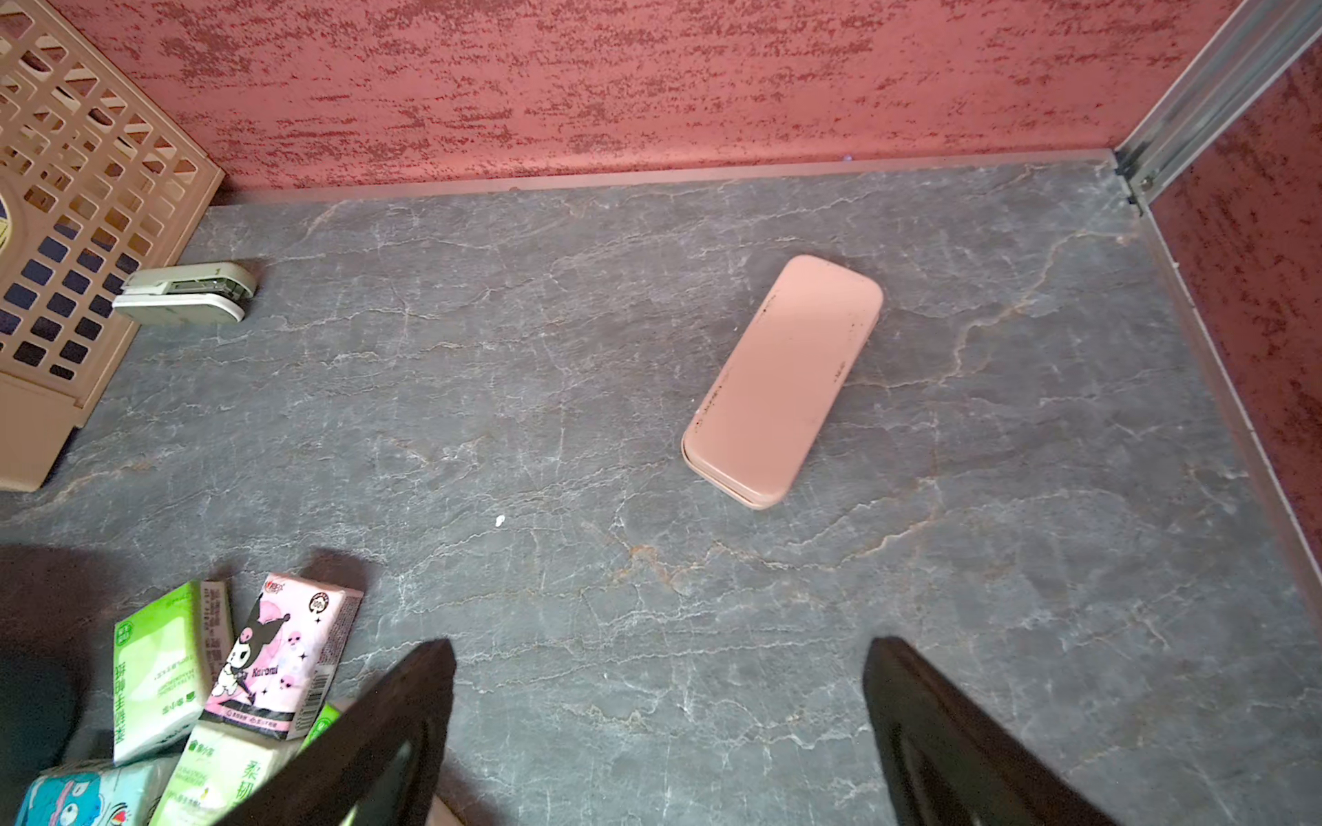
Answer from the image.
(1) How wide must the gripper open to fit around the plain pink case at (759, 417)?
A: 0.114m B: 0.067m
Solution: B
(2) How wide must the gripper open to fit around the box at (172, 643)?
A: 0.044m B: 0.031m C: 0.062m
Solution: C
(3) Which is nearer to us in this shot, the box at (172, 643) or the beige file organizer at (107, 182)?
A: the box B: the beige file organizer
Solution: A
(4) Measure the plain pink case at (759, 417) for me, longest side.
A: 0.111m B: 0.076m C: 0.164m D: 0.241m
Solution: C
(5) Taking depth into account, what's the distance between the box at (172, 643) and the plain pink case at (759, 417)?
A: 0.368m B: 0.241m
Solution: A
